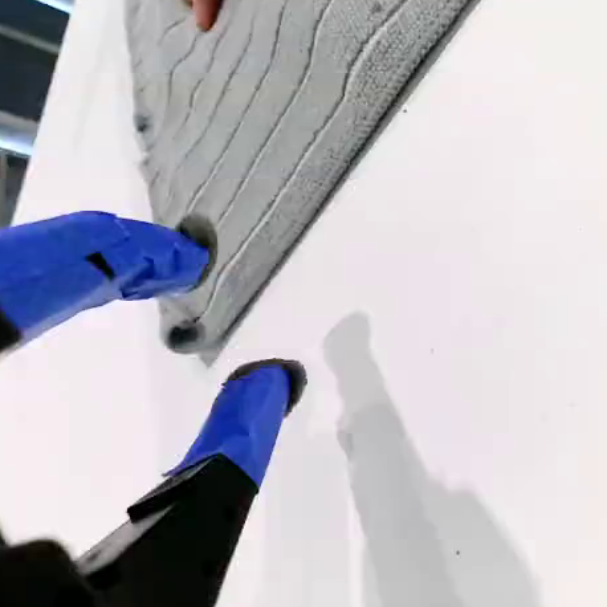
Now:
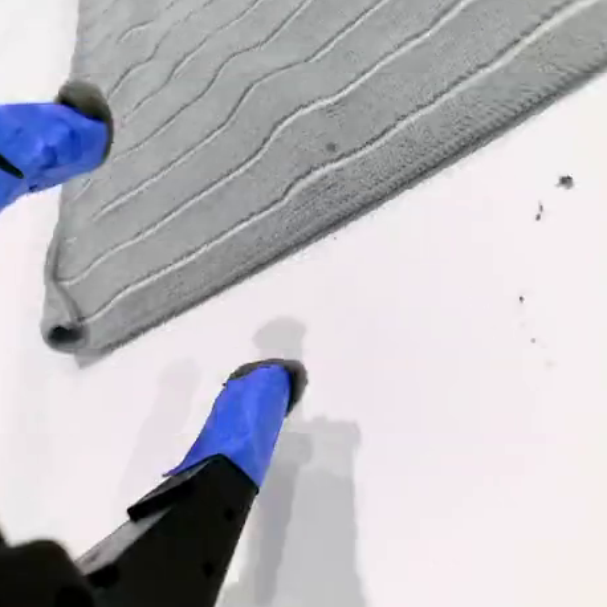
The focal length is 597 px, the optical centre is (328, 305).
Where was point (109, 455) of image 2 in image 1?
hidden
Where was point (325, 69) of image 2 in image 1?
out of view
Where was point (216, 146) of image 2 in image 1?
[268, 89]
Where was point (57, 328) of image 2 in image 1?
[174, 329]
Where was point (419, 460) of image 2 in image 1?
[592, 293]
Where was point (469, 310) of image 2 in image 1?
[599, 81]
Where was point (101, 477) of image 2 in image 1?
hidden
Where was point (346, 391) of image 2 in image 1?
[473, 258]
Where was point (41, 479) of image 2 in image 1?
hidden
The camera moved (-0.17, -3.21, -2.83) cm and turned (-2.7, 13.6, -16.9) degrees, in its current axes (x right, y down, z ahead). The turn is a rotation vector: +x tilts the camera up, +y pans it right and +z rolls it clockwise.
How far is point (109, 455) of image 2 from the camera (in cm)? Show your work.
In image 1: hidden, so can't triangulate
Depth by eye ≈ 20.1 cm
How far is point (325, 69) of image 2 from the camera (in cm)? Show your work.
In image 1: out of view, so can't triangulate
Depth by eye ≈ 18.5 cm
